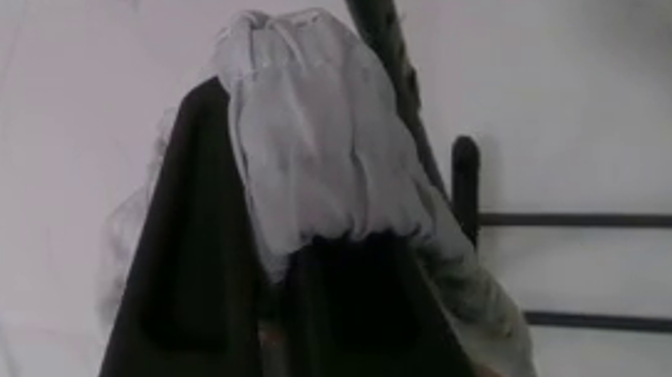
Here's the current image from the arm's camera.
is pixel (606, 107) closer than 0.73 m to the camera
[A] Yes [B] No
B
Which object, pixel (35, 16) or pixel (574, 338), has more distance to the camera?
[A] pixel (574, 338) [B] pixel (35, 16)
B
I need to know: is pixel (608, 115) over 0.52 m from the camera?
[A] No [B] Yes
B
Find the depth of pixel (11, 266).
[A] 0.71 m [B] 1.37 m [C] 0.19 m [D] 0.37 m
B
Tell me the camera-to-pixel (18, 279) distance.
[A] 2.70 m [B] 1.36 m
B
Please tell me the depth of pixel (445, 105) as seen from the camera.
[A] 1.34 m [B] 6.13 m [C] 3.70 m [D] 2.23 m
A
